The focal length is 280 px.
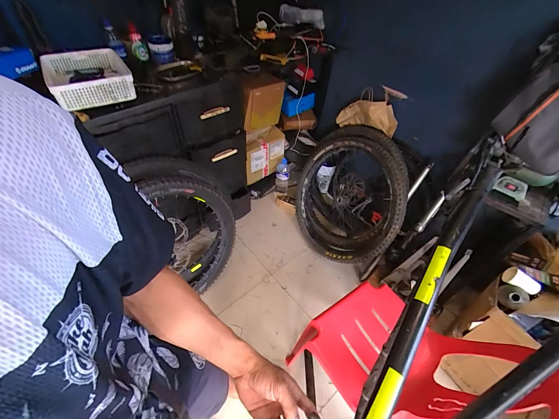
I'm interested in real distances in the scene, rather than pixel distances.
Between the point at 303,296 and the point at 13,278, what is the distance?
1.341 metres

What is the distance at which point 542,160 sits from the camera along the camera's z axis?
0.820m

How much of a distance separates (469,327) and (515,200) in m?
0.503

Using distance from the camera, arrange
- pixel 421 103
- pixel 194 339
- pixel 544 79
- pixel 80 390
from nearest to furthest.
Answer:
pixel 80 390 < pixel 194 339 < pixel 544 79 < pixel 421 103

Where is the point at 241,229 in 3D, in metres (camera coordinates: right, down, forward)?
(-0.227, 0.123, 1.662)

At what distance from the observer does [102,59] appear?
1033mm

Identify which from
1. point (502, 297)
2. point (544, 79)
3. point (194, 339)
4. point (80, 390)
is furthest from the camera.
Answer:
point (502, 297)

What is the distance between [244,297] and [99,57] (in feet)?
3.940

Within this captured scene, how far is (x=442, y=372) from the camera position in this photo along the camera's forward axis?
1.227 metres

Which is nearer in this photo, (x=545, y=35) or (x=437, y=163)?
(x=545, y=35)

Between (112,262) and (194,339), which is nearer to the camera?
(112,262)

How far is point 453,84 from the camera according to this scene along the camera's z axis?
1092mm

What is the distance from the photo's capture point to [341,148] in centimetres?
142.0

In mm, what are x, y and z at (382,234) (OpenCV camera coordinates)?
(469, 116, 1250)

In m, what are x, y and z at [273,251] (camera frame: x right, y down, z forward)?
(-0.034, 0.236, 1.563)

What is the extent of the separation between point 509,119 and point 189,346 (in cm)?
107.6

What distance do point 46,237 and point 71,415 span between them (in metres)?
0.143

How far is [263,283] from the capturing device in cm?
146.2

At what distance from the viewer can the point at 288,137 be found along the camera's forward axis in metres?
1.630

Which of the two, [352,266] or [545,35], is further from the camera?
[352,266]

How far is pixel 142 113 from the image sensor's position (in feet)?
3.186

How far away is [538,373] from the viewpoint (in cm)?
29.7

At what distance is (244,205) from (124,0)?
1.028 m
